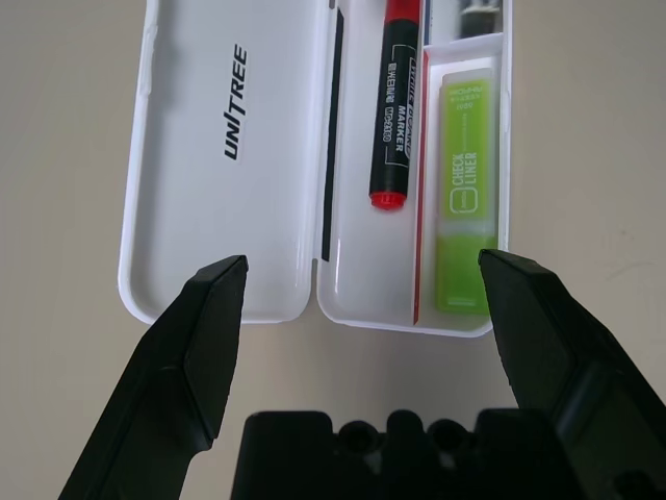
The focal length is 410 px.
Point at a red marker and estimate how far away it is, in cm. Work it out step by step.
Position in the image: (391, 150)
Edge pixels: (378, 103), (413, 106)
Apparent span = √((413 − 378)² + (106 − 103)²) = 35 px
True span ≈ 1.7 cm
Depth = focal length × true span ÷ apparent span = 410 × 1.7 ÷ 35 = 19.9 cm
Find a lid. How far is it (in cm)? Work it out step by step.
Position in the image: (230, 130)
Edge pixels: (131, 153), (318, 168)
Apparent span = √((318 − 131)² + (168 − 153)²) = 188 px
True span ≈ 8.7 cm
Depth = focal length × true span ÷ apparent span = 410 × 8.7 ÷ 188 = 19.0 cm
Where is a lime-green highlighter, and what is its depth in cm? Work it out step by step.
Position in the image: (468, 195)
Edge pixels: (465, 311), (470, 70)
Apparent span = √((470 − 465)² + (311 − 70)²) = 241 px
True span ≈ 11.3 cm
Depth = focal length × true span ÷ apparent span = 410 × 11.3 ÷ 241 = 19.2 cm
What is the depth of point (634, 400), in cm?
6.4
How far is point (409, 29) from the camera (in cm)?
20.1
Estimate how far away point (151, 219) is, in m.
0.16
